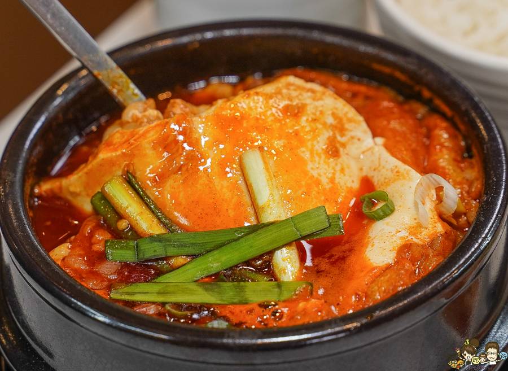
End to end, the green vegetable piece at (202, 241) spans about 6.6 cm.
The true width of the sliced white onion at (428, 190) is 1.2 cm.
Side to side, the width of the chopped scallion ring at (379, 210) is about 0.8 cm.
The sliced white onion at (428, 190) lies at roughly 22.2 cm from the camera.
